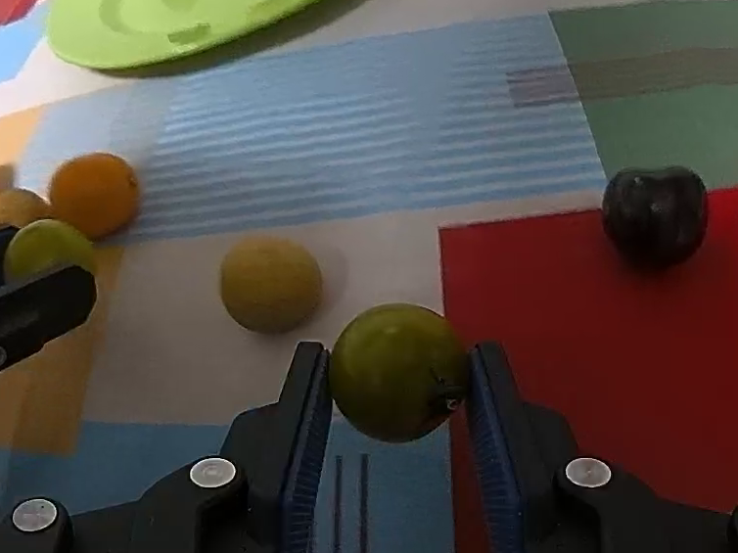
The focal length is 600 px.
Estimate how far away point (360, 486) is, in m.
0.136
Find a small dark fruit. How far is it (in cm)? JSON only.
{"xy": [652, 209], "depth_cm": 14.9}
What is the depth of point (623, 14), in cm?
24.1
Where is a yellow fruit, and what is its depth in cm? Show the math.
Pixel: (271, 281)
Edge pixels: (219, 284), (321, 284)
Size in pixels = 321 - 219 = 102 px
Real size ~ 2.9 cm
Distance = focal length * real size / size in pixels = 600 * 2.9 / 102 = 17.1 cm
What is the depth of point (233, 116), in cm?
23.9
